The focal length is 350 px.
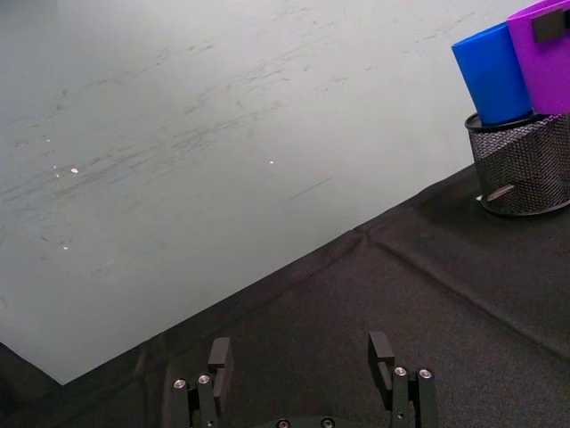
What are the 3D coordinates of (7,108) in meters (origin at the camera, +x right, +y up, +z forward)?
(-0.425, 0.153, 0.529)

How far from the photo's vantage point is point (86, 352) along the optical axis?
0.679 m

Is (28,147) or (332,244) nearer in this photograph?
(332,244)

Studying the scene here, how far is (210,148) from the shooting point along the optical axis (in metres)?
0.650

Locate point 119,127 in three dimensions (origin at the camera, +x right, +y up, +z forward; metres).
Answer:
(-0.281, 0.136, 0.589)

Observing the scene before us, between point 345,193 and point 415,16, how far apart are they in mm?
389

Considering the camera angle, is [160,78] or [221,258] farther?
[221,258]

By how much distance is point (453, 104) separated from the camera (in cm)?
80.8

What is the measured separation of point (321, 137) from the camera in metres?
0.720

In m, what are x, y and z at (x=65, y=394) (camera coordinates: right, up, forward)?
(-0.236, -0.199, 0.372)

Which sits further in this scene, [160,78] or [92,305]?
[92,305]

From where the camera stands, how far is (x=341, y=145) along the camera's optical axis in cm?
74.1

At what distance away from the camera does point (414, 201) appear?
17.81 inches

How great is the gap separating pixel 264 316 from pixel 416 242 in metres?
0.181

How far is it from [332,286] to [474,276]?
0.134 meters

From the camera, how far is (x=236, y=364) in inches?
12.66

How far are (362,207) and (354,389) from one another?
578 millimetres

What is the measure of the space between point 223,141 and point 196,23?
0.200 meters

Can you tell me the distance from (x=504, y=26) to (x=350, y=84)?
437mm

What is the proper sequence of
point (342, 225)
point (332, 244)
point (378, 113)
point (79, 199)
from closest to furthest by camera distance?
point (332, 244) < point (79, 199) < point (378, 113) < point (342, 225)

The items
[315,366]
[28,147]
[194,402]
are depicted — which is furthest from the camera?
[28,147]

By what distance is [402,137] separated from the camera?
2.581 ft

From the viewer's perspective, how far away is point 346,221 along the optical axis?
0.801 metres
